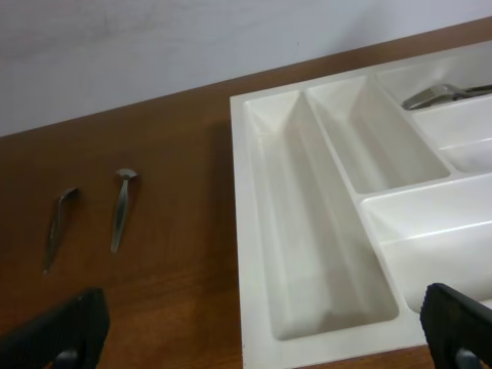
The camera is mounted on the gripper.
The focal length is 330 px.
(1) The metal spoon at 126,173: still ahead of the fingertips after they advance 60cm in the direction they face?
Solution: no
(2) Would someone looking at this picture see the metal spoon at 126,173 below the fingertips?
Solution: No.
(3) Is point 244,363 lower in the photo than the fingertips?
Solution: Yes.
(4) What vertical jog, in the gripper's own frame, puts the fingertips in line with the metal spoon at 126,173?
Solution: Move 9.6cm down.
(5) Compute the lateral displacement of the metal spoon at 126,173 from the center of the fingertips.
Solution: Maybe 17.5cm left.
